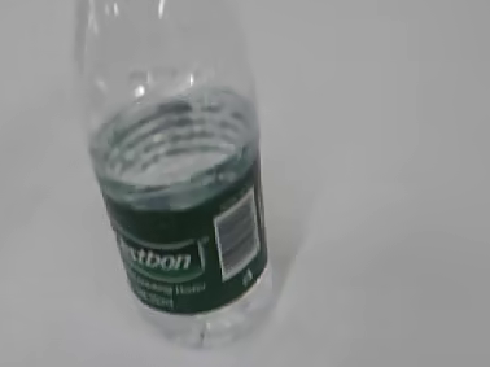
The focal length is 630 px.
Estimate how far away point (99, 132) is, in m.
0.198
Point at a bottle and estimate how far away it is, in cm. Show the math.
Pixel: (165, 81)
Opposite edges: (94, 168), (258, 148)
Size in pixels = √((258 - 94)² + (168 - 148)²) = 165 px
Real size ≈ 5.4 cm
Depth = focal length × real size / size in pixels = 630 × 5.4 / 165 = 20.6 cm
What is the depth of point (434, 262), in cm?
26.8
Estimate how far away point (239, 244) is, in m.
0.221
